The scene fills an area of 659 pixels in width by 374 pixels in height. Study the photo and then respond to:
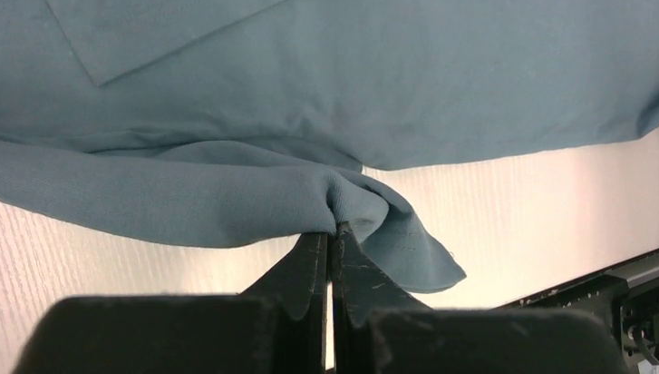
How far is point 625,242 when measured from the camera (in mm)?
365

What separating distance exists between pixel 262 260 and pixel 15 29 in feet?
0.571

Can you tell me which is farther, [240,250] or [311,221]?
[240,250]

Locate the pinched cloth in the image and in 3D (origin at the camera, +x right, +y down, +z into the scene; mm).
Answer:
[363, 200], at (14, 5, 161)

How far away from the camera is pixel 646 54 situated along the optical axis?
0.341 metres

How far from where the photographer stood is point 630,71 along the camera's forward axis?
33.7cm

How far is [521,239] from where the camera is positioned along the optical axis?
1.045ft

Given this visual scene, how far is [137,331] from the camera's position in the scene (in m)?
0.032

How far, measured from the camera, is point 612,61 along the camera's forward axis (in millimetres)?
327

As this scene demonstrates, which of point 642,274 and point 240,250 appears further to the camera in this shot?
point 642,274

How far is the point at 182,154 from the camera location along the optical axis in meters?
0.209

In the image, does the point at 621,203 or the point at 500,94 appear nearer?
the point at 500,94

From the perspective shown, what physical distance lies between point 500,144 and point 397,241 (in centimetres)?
15.3

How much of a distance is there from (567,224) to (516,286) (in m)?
0.072

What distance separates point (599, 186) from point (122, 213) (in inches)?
14.65

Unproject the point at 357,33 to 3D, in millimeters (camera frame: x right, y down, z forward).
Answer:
(18, -97, 244)

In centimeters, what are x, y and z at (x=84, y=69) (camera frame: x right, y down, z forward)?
(-12.4, -6.0, 19.5)

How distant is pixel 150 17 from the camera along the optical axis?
0.202m
